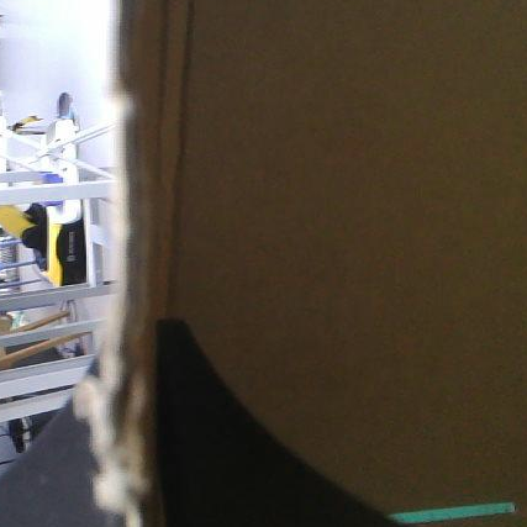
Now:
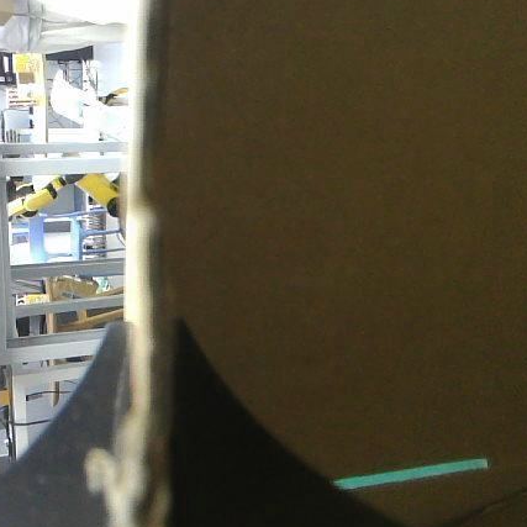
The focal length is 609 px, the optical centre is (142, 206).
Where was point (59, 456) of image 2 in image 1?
on the gripper
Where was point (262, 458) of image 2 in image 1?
on the gripper
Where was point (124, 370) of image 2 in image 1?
on the gripper
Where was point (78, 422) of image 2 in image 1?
on the gripper
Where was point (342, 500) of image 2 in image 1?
on the gripper
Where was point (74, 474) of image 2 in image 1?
on the gripper
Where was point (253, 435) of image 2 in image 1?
on the gripper
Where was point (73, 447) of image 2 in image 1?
on the gripper
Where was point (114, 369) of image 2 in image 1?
on the gripper
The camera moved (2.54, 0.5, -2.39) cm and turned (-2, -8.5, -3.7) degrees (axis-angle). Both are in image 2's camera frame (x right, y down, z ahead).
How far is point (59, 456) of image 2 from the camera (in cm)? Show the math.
In image 1: it moves with the camera, so can't triangulate
Depth by eye ≈ 7.4 cm
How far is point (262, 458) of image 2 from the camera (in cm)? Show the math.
In image 1: it moves with the camera, so can't triangulate
Depth by eye ≈ 7.2 cm
